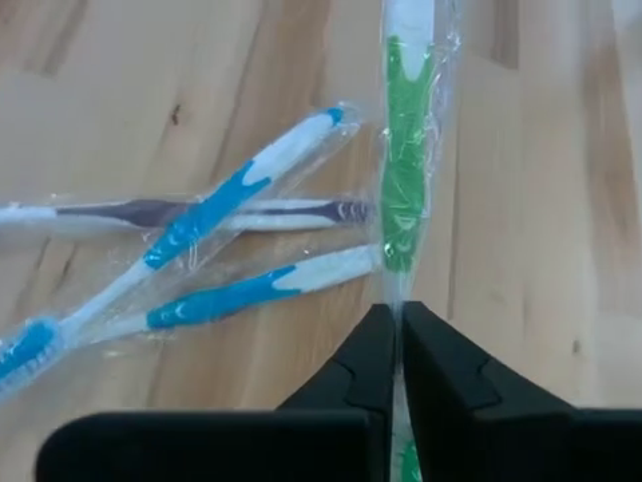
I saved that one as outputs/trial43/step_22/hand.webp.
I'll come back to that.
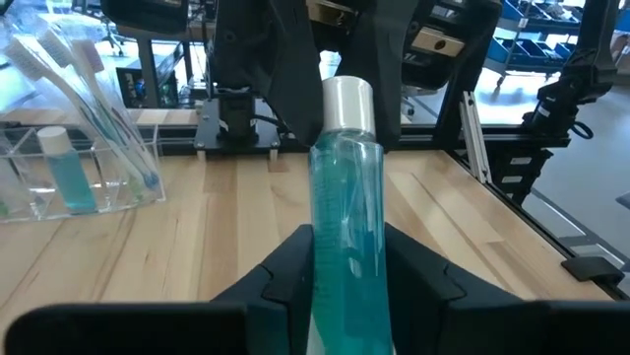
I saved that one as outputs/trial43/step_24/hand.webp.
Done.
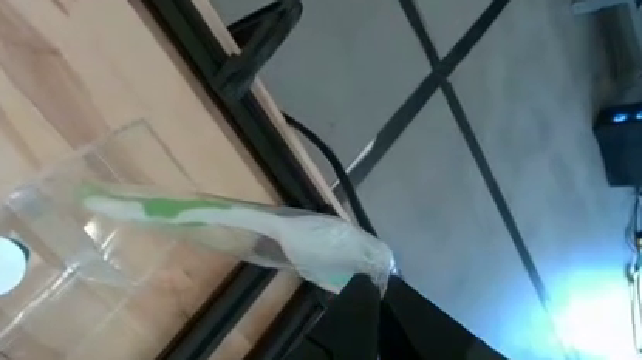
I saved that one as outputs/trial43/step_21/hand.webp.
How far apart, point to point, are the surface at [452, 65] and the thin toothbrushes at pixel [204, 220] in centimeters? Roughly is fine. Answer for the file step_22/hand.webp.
18
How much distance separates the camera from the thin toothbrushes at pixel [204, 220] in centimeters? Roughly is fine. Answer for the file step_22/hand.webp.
18
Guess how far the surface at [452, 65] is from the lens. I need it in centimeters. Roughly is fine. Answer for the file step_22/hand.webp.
26
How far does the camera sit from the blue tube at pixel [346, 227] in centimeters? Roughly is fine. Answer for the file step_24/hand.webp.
9
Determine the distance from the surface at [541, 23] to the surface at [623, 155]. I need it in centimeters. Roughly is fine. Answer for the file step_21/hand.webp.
98
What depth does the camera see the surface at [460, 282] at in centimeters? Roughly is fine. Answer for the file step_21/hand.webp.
200
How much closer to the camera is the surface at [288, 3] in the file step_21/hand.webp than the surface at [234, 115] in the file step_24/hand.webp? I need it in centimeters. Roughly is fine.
11
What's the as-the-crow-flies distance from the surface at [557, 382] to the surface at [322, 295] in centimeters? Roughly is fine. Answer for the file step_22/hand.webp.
13
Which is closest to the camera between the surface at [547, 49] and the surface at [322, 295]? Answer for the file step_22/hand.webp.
surface at [322, 295]
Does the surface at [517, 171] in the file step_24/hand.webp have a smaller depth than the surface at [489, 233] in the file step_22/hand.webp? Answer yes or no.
no
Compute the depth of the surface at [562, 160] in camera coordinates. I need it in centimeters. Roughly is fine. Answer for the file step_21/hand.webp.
267
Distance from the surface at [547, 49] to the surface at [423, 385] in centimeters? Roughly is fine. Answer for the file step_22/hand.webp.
30
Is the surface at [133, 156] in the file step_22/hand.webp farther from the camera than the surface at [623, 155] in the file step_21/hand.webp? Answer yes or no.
no
